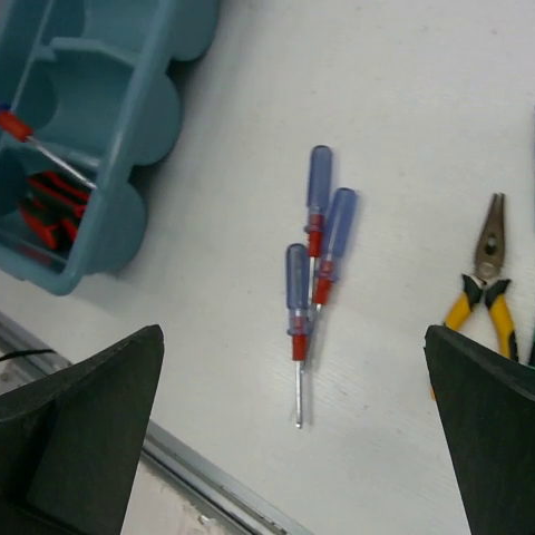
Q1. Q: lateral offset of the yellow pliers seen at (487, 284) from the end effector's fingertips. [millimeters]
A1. 142 mm to the right.

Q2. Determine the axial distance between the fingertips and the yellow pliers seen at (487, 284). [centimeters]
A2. Approximately 12.2 cm.

